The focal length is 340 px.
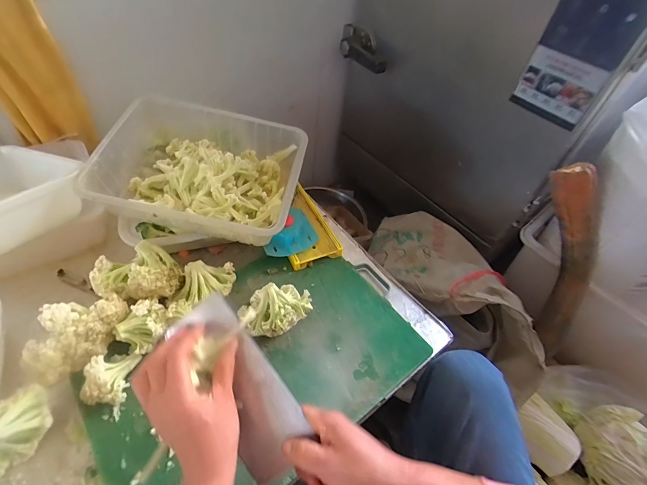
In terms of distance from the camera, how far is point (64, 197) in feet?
1.681

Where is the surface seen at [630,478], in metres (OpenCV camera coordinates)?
(0.570, 0.437, 0.633)

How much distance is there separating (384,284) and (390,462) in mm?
341

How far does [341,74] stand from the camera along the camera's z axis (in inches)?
41.95

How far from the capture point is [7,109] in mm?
615

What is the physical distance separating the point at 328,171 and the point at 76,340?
96.0 cm

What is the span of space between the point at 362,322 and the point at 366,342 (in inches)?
1.33

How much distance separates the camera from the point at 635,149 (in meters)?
0.625

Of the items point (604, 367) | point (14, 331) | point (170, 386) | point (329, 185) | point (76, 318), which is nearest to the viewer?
point (170, 386)

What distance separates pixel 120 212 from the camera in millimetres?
578

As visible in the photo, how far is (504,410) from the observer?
0.463 metres

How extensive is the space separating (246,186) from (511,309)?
0.552m

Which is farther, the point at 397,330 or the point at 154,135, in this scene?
the point at 154,135

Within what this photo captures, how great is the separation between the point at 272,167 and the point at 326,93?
1.862 ft

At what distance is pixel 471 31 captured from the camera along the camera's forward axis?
0.822m

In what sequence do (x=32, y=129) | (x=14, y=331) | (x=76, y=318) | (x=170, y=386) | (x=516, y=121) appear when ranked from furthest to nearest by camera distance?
(x=516, y=121), (x=32, y=129), (x=14, y=331), (x=76, y=318), (x=170, y=386)

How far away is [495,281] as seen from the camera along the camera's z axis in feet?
2.407

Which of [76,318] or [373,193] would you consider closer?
[76,318]

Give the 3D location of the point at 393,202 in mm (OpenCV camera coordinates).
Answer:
(240, -138, 1169)

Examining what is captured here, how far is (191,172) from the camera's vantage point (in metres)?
0.553

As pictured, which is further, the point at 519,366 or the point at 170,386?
the point at 519,366

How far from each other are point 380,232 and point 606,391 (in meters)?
0.649

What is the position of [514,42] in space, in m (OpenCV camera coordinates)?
(0.389, -0.407, 0.695)
